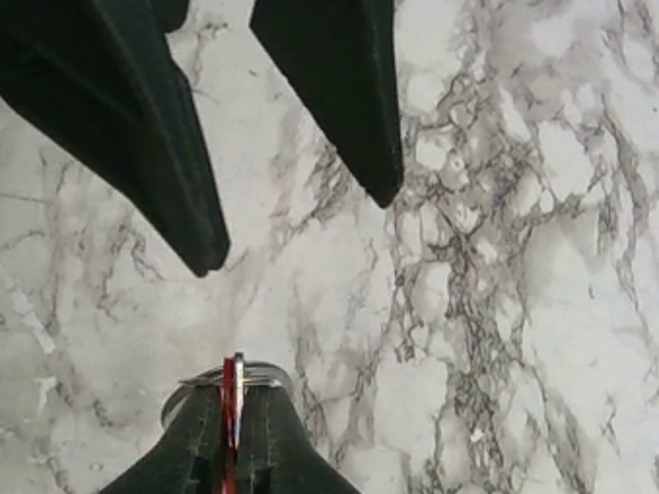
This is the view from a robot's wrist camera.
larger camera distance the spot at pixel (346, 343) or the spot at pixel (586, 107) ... The spot at pixel (586, 107)
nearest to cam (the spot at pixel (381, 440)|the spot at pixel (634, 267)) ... The spot at pixel (381, 440)
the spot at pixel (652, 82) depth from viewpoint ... 58 cm
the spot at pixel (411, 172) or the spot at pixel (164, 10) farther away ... The spot at pixel (411, 172)
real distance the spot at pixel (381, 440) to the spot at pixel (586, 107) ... 29 cm
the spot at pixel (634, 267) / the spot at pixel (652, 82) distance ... 16 cm
